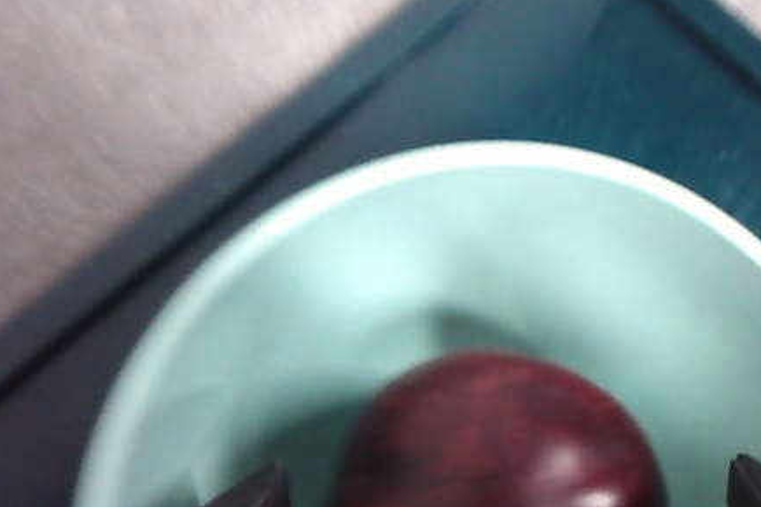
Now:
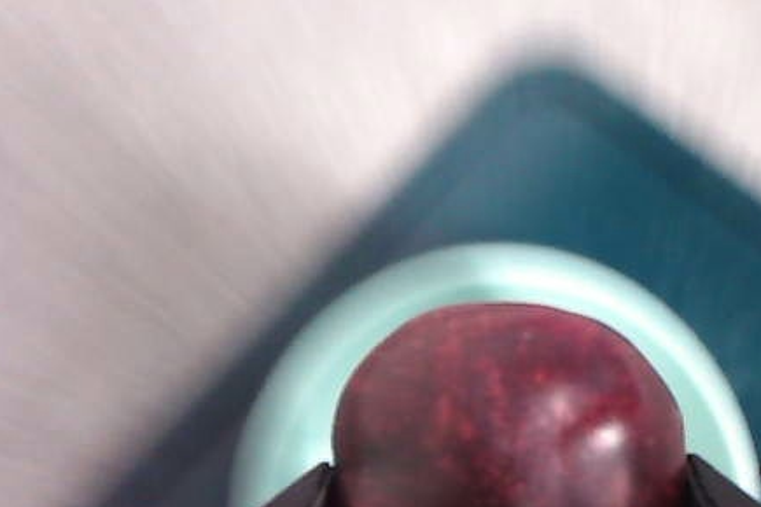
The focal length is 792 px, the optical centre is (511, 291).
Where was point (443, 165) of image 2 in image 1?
[426, 20]
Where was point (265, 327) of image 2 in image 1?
[165, 227]
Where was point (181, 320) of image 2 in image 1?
[39, 211]
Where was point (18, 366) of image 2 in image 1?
out of view
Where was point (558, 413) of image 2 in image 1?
moved
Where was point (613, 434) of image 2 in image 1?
moved
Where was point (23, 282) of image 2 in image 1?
out of view
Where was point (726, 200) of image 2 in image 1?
out of view
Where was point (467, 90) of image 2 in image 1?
out of view
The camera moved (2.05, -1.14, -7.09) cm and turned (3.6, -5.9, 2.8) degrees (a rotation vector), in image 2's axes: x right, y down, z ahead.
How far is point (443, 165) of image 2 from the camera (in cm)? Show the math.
In image 1: (426, 20)
Lens distortion: small
Without the rotation = (426, 20) rotated by (-3.6, 5.9, -2.8) degrees = (497, 78)
Parallax in y = 78 − 165 = -87 px
Pixels from centre = 78 − 291 = -213 px
Depth = (focal length × move down − pixels from centre × move ahead) ÷ parallax = (792 × (-1.14) − (-213) × (-7.09)) ÷ (-87) = (-902.88 − 1510.17) ÷ (-87) = -2413.05 ÷ (-87) = 27.7 cm
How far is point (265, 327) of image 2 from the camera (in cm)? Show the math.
In image 1: (165, 227)
Lens distortion: small
Without the rotation = (165, 227) rotated by (-3.6, 5.9, -2.8) degrees = (258, 293)
Parallax in y = 293 − 327 = -34 px
Pixels from centre = 293 − 291 = 2 px
Depth = (focal length × move down − pixels from centre × move ahead) ÷ parallax = (792 × (-1.14) − 2 × (-7.09)) ÷ (-34) = (-902.88 − (-14.18)) ÷ (-34) = -888.7 ÷ (-34) = 26.1 cm
